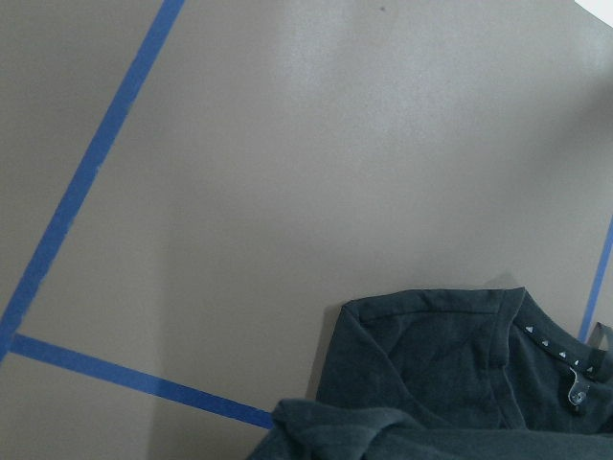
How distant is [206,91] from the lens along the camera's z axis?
267mm

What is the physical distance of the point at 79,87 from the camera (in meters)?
0.242

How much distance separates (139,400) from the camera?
25.0 centimetres

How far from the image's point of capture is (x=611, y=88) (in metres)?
0.395

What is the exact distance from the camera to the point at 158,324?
0.254 meters

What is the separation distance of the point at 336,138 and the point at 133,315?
0.167 m

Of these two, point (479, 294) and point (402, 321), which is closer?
point (402, 321)

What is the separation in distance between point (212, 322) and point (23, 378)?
100 millimetres

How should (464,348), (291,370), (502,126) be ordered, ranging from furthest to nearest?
(502,126) → (464,348) → (291,370)

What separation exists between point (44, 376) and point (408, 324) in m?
0.221

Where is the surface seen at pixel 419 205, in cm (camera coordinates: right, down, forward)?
(8.1, -1.9, 32.0)

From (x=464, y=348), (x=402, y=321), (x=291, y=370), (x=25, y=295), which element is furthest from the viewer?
(x=464, y=348)

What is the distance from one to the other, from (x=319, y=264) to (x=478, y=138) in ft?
0.532

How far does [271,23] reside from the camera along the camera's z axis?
0.926 feet

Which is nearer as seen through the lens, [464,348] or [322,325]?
[322,325]

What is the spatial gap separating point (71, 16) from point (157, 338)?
18.4 centimetres

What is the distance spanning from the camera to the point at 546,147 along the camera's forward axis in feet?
1.202

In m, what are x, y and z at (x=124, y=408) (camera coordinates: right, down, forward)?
(-0.102, 0.098, 0.247)

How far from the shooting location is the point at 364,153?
305 mm

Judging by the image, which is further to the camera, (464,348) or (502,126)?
(502,126)

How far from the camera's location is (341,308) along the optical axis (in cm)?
29.1

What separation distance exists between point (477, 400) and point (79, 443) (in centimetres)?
26.5

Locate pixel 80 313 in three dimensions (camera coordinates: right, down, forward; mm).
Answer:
(-122, 44, 240)
